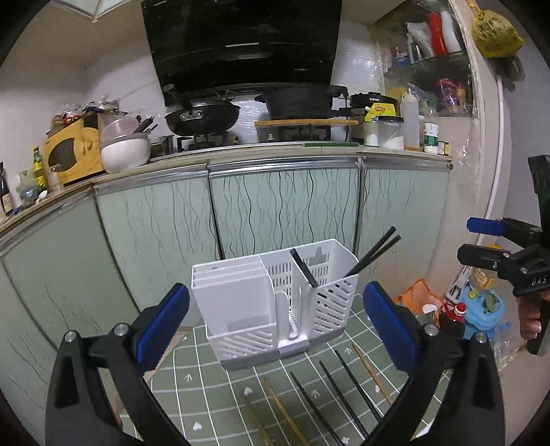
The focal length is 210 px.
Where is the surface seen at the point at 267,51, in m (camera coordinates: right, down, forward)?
(-0.036, -0.826, 0.739)

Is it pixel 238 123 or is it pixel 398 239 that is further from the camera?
pixel 238 123

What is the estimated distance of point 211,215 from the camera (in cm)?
61.3

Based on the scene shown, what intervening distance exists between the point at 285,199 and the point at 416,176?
0.469m

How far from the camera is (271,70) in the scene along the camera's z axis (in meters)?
0.841

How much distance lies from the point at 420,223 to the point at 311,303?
0.654 m

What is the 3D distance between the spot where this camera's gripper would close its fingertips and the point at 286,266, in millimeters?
221

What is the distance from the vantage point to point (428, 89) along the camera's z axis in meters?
0.641

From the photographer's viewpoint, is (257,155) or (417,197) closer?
(257,155)

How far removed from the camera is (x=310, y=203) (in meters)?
0.624

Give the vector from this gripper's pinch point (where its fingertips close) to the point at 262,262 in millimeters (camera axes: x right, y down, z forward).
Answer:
(-19, 20, 200)

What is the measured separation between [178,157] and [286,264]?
486mm

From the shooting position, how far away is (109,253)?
0.623 m

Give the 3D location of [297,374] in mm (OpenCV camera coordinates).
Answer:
(38, 250, 296)

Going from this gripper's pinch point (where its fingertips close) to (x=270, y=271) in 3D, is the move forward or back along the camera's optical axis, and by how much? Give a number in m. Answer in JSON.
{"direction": "forward", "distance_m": 0.210}

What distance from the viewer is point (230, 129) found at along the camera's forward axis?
1042mm

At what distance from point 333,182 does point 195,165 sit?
0.406 metres

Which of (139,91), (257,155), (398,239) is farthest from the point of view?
(139,91)

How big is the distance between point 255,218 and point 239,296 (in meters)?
0.378

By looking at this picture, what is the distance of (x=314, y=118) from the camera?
734mm

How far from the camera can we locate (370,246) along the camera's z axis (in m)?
0.687

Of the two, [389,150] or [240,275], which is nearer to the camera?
[240,275]

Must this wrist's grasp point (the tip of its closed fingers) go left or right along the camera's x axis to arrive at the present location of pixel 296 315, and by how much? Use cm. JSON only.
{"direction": "right", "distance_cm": 3.4}

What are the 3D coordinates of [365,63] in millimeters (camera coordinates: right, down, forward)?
(541, -982, 897)

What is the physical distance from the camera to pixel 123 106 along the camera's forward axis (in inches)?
34.66

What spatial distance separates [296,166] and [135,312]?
0.895 meters

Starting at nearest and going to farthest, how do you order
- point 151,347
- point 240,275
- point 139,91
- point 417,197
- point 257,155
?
1. point 151,347
2. point 240,275
3. point 257,155
4. point 417,197
5. point 139,91
